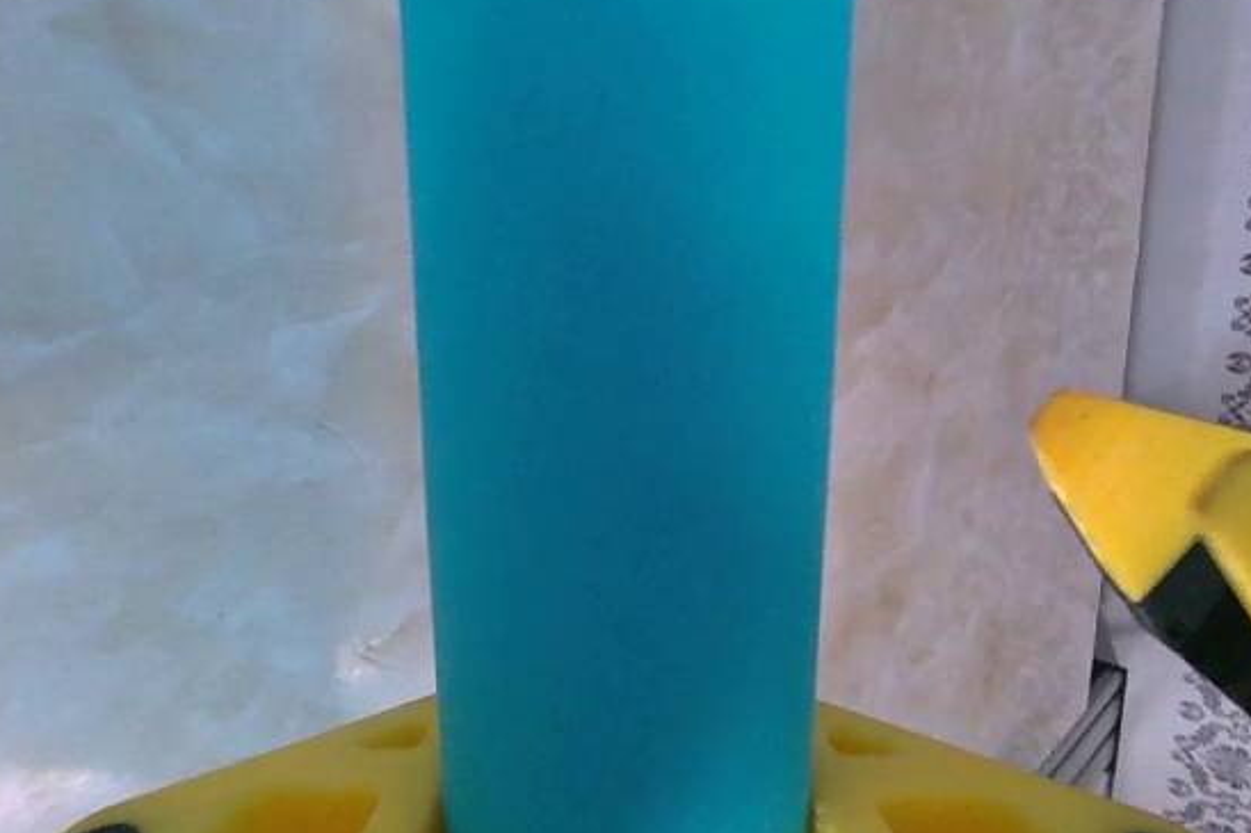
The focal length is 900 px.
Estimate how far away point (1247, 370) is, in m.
0.527
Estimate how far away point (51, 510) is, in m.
0.136
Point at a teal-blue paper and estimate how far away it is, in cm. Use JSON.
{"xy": [628, 26], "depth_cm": 5.1}
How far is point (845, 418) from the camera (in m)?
0.301
